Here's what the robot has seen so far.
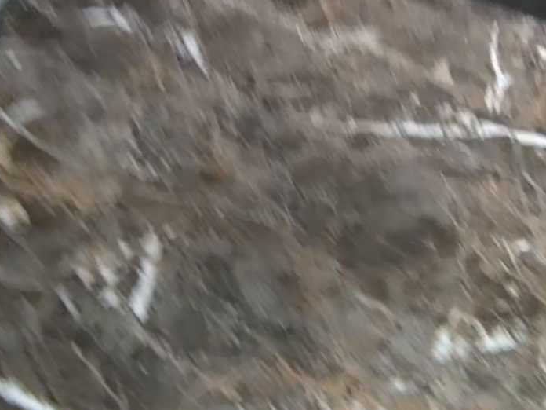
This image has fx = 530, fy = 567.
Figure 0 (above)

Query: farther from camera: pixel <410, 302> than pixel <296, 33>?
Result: no
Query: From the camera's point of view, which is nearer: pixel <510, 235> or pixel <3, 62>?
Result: pixel <510, 235>
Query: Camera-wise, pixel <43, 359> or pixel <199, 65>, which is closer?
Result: pixel <43, 359>
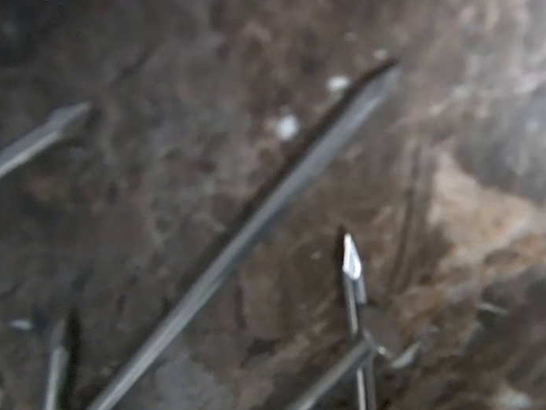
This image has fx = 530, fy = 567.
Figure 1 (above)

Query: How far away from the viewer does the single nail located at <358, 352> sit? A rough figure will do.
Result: 78 millimeters
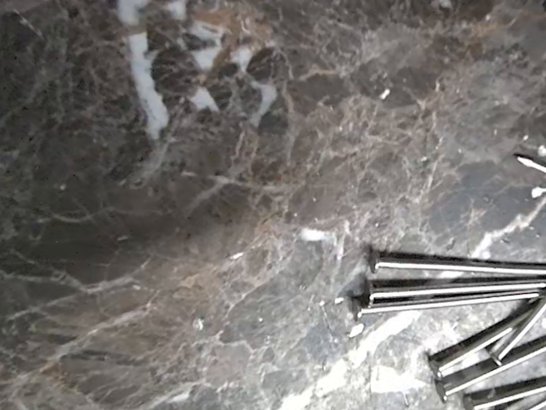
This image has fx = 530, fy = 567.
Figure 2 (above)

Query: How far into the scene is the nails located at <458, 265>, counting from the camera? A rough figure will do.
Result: 166 millimeters
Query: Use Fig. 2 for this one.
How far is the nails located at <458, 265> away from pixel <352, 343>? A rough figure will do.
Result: 42 millimeters
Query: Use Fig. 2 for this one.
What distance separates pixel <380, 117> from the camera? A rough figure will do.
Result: 161 millimeters
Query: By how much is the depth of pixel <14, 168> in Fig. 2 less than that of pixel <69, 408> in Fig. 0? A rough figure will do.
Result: 83 millimeters
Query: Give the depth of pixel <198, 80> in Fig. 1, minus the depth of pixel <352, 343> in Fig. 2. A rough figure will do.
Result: -101 millimeters
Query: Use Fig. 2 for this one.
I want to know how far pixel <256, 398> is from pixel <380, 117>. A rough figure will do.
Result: 92 millimeters
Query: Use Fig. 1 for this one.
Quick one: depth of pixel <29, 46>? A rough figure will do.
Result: 73 millimeters
